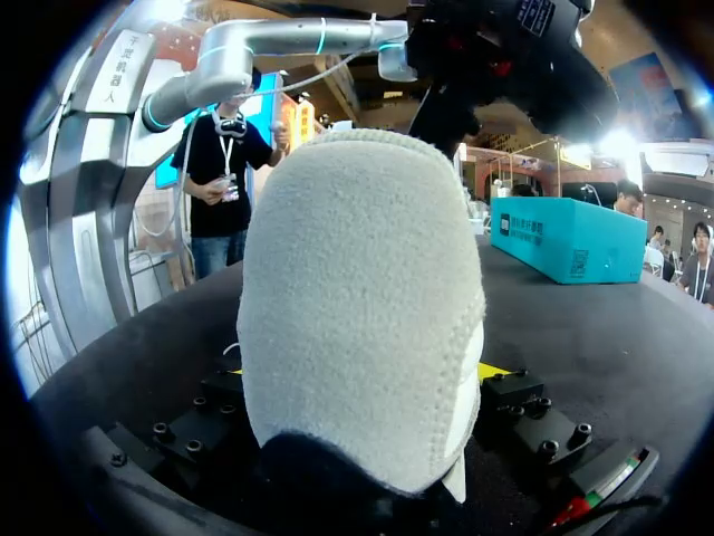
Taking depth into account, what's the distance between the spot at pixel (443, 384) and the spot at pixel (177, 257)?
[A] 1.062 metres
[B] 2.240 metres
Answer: B
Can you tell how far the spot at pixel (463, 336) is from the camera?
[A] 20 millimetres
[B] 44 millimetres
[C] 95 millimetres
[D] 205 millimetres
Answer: B
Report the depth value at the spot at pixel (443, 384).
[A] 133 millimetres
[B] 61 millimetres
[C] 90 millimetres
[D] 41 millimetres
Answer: D
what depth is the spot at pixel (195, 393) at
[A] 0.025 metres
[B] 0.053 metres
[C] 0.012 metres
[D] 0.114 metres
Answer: D
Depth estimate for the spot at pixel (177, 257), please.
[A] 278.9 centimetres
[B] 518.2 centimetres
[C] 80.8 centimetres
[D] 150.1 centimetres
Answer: D
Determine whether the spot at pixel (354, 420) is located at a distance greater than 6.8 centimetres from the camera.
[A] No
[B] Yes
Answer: A
